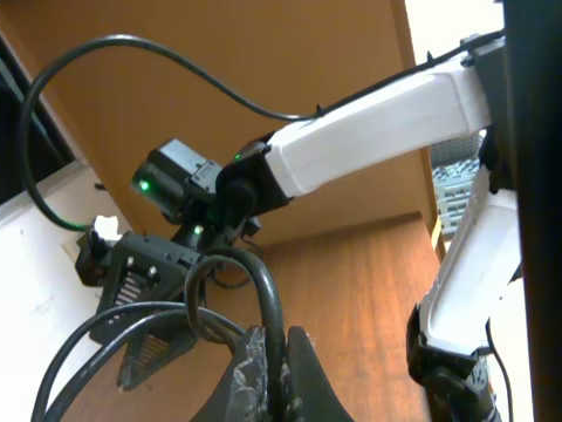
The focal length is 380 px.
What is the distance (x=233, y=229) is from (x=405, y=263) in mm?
534

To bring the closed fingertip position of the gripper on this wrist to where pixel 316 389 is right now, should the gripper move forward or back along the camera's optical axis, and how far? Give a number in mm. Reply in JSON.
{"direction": "back", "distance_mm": 32}

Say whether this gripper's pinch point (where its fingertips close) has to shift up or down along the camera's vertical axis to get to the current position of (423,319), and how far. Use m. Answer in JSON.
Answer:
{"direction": "down", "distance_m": 0.088}

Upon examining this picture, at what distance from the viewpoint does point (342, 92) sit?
84.1 cm

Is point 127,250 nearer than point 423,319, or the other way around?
point 127,250

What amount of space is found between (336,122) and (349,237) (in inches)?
27.04

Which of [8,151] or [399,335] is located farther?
[8,151]

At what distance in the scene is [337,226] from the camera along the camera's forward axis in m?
1.03

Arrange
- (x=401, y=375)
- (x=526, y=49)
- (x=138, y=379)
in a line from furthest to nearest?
(x=401, y=375) > (x=138, y=379) > (x=526, y=49)

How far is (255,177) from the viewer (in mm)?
361

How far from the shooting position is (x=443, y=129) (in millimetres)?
297

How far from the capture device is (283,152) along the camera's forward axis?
1.135 ft

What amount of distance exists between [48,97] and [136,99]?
245 millimetres

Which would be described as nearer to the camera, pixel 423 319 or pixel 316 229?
pixel 423 319

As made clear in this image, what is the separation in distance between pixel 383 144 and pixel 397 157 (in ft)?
2.06

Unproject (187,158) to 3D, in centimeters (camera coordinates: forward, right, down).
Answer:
(40.2, -9.8, -5.5)

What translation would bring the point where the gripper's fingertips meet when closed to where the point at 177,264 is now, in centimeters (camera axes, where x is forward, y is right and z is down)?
(21.0, -8.3, 0.9)

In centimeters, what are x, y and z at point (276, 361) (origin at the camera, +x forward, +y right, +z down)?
(7.6, -0.1, 3.0)

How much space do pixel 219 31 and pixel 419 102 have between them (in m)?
0.66

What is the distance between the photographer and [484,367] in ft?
1.40

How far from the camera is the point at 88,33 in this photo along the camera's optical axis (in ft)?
2.86

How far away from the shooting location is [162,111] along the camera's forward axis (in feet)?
3.09

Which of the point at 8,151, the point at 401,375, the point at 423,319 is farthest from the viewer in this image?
the point at 8,151

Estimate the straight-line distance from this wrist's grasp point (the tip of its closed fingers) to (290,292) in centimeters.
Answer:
78.0

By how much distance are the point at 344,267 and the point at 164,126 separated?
56.5 cm

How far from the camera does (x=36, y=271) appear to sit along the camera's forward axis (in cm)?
82.3

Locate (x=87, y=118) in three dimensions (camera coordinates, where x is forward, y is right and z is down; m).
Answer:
(0.987, -0.504, -0.239)
